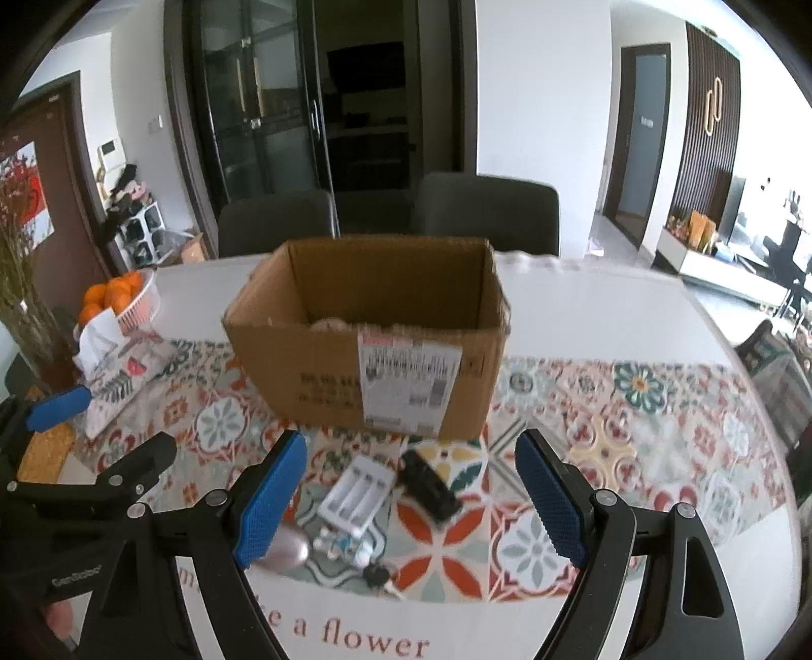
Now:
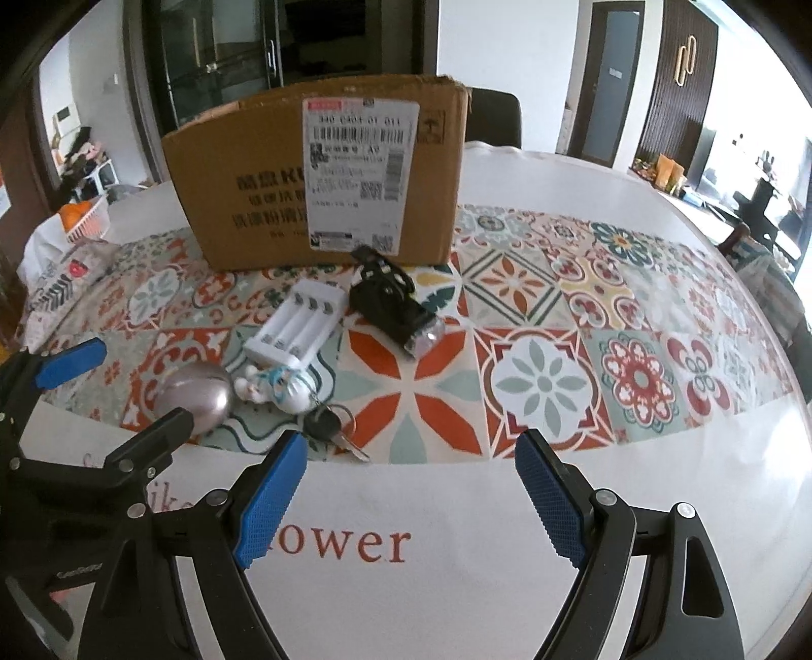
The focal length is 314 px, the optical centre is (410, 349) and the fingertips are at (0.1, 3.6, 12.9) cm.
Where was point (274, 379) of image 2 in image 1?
[345, 547]
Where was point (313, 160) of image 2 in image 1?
[369, 376]
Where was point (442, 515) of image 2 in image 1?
[451, 632]
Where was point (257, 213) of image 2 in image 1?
[319, 398]
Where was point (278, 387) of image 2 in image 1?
[348, 553]
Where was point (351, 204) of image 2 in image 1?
[401, 405]
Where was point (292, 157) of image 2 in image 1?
[350, 370]
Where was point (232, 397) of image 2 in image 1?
[310, 550]
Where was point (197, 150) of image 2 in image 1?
[262, 346]
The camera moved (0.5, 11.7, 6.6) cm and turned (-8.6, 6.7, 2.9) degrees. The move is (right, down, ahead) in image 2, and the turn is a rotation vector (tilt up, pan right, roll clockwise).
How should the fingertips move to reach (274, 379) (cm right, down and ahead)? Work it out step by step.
In image 1: (345, 547)
Lens distortion: too large to triangulate
Depth by eye ≈ 16.7 cm
Right of the camera ≈ -7.7 cm
Down from the camera ≈ 1.7 cm
Offset = (right, down, depth) − fingertips = (-7.7, 1.7, 16.7) − (0.1, 3.6, 12.9) = (-7.8, -1.9, 3.8) cm
Between the fingers? no
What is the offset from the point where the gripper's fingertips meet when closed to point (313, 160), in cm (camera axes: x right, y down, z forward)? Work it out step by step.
In image 1: (369, 376)
Lens distortion: too large to triangulate
Depth by eye ≈ 18.0 cm
Right of the camera ≈ -6.6 cm
Down from the camera ≈ -13.0 cm
Offset = (right, down, depth) − fingertips = (-6.6, -13.0, 18.0) − (0.1, 3.6, 12.9) = (-6.7, -16.6, 5.1) cm
Between the fingers? no
